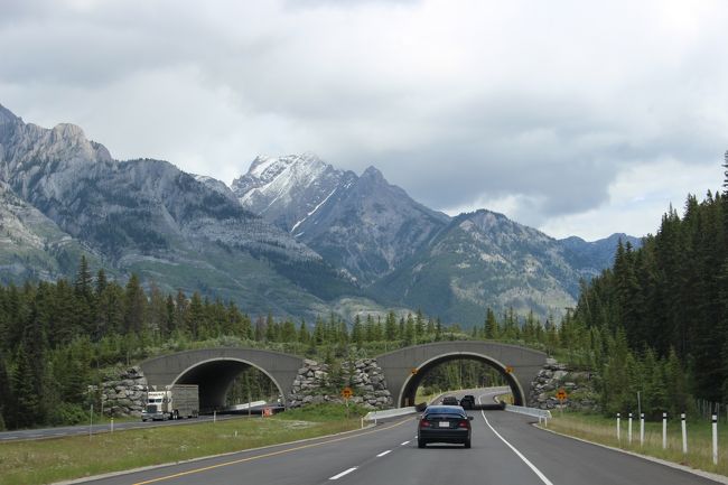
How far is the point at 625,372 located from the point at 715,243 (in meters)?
15.4

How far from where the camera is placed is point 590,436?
39906 millimetres

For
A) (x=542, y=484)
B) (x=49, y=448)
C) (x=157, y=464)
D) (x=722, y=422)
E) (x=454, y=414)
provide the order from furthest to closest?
1. (x=722, y=422)
2. (x=49, y=448)
3. (x=454, y=414)
4. (x=157, y=464)
5. (x=542, y=484)

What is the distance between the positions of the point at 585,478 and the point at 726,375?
53.3 meters

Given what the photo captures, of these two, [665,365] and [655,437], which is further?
[665,365]

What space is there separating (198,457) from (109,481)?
884cm

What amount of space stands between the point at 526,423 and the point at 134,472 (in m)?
46.1

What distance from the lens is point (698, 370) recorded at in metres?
75.7

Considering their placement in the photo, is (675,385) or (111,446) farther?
(675,385)

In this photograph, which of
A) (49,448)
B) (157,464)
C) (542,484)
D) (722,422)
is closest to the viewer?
(542,484)

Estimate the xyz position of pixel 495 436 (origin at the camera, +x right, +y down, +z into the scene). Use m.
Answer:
(6.87, 10.12, 43.47)

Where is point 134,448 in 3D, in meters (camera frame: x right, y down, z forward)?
(-10.54, 9.48, 38.31)

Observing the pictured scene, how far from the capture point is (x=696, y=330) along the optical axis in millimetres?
77938

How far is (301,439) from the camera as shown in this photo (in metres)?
42.9

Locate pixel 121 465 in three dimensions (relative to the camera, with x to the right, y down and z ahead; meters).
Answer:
(-7.15, 6.58, 24.56)

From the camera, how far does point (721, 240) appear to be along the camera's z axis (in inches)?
2968

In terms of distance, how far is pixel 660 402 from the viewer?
66688 millimetres

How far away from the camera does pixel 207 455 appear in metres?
30.1

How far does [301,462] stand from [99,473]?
6009mm

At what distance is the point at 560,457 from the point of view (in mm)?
26703

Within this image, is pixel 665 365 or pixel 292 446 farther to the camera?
pixel 665 365

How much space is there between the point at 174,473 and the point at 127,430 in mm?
35460

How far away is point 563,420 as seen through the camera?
197 ft
